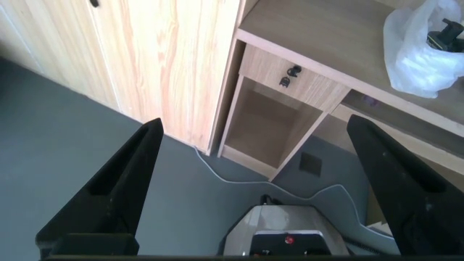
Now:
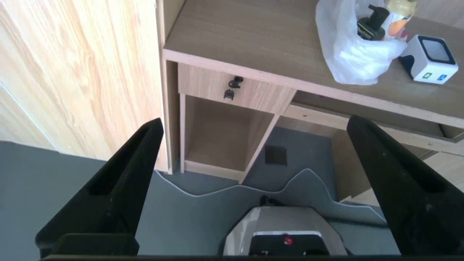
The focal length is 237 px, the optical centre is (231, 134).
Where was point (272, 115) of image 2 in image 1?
[319, 113]
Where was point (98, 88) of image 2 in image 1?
[172, 57]
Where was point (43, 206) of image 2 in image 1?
[97, 153]
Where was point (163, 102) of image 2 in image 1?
[223, 80]
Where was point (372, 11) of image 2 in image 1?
[446, 25]
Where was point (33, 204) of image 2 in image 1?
[90, 149]
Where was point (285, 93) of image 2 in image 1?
[338, 90]
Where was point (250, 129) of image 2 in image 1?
[292, 131]
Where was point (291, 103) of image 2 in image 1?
[342, 102]
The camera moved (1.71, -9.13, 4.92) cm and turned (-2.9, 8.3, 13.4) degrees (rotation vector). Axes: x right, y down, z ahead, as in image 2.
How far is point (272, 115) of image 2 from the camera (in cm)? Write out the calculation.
In image 1: (319, 113)
Lens distortion: small
Corrected for the turn = (319, 113) rotated by (2.9, -8.3, -13.4) degrees = (274, 87)
Parallax in y = 87 − 115 = -28 px
Pixels from centre = 87 − 134 = -47 px
Depth = (focal length × move down − pixels from centre × move ahead) ÷ parallax = (237 × (-9.13) − (-47) × 4.92) ÷ (-28) = (-2163.81 − (-231.24)) ÷ (-28) = -1932.57 ÷ (-28) = 69.0 cm
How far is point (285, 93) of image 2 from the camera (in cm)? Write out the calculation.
In image 1: (338, 90)
Lens distortion: small
Corrected for the turn = (338, 90) rotated by (2.9, -8.3, -13.4) degrees = (287, 61)
Parallax in y = 61 − 93 = -32 px
Pixels from centre = 61 − 134 = -73 px
Depth = (focal length × move down − pixels from centre × move ahead) ÷ parallax = (237 × (-9.13) − (-73) × 4.92) ÷ (-32) = (-2163.81 − (-359.16)) ÷ (-32) = -1804.65 ÷ (-32) = 56.4 cm
